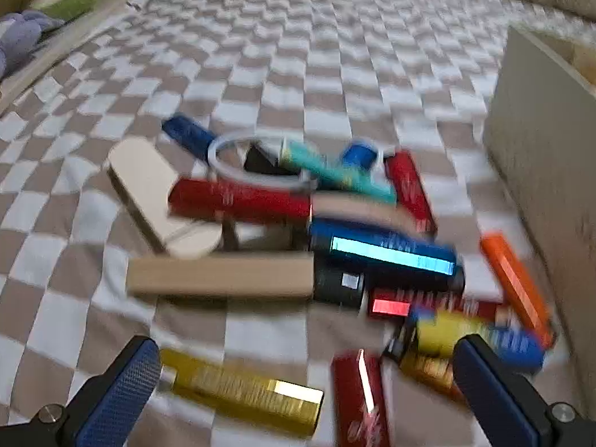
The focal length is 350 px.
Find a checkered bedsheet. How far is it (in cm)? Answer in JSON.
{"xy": [8, 304], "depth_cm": 15.8}
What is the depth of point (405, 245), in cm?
17.8
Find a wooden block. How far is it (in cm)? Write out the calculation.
Position in the image: (286, 273)
Endpoints: (220, 254), (220, 296)
Size in the image = 296 − 254 = 42 px
Real size ≈ 2.1 cm
Distance from the camera = focal length × real size ÷ size in the image = 350 × 2.1 ÷ 42 = 17.5 cm
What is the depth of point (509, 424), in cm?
6.7
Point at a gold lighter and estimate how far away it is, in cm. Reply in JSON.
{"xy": [238, 394], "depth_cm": 13.4}
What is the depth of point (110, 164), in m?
0.22
